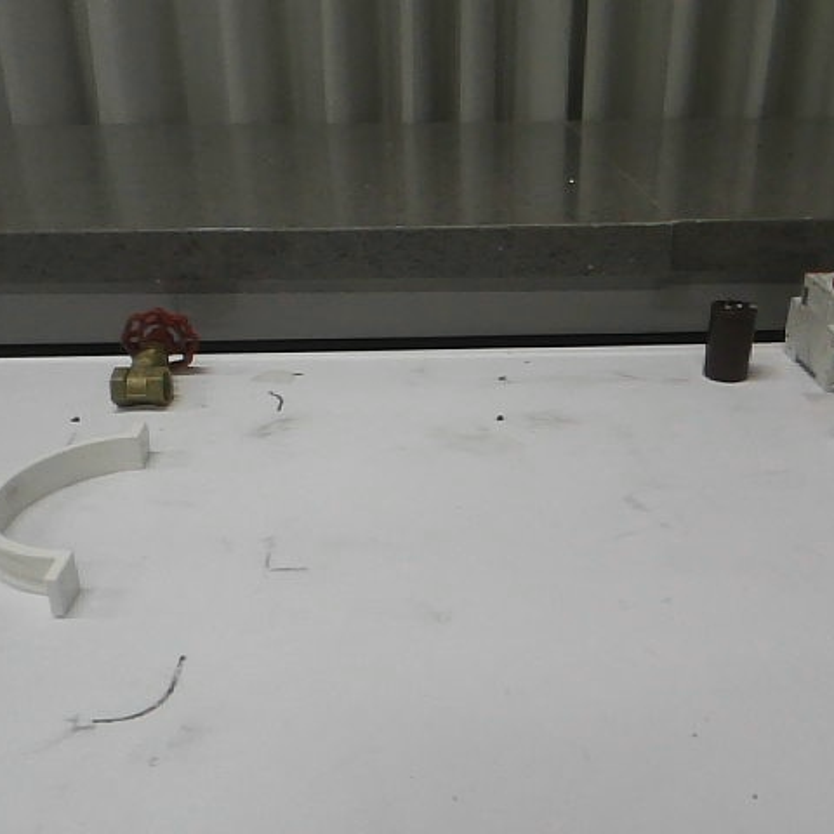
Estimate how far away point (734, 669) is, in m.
0.34
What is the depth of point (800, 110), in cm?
128.4
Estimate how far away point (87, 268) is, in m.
0.63
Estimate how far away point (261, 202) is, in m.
1.26
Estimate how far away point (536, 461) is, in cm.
49.7
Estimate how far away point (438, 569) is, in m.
0.41
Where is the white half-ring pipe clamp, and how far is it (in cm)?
(18, 560), 38.7 cm
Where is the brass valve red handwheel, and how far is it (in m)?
(158, 339), 0.600 m
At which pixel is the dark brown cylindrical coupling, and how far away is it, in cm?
(728, 324), 57.6 cm
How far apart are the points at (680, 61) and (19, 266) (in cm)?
93.4
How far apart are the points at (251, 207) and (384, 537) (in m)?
0.95
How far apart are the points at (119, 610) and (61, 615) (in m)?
0.02
